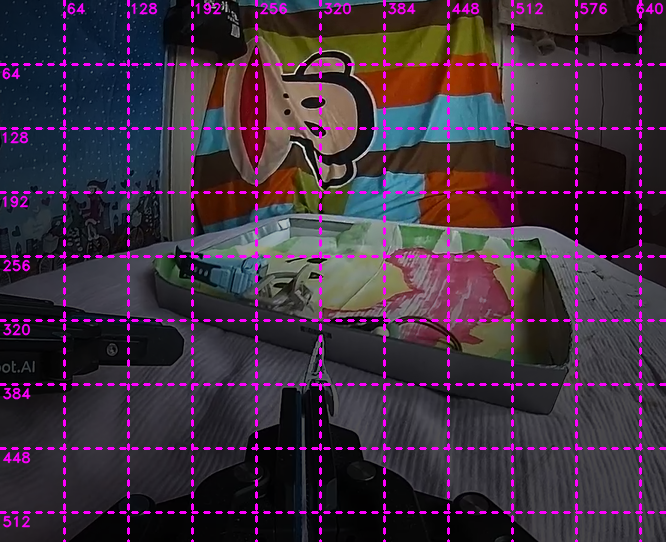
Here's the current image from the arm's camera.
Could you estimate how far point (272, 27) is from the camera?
1448 mm
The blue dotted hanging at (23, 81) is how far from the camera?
601 mm
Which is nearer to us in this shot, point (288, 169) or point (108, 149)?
Point (108, 149)
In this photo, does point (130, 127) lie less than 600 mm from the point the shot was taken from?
No
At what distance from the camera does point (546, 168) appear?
1406 mm
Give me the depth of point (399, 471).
159 mm
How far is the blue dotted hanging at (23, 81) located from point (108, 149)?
377 mm
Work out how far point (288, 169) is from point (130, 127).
609 mm
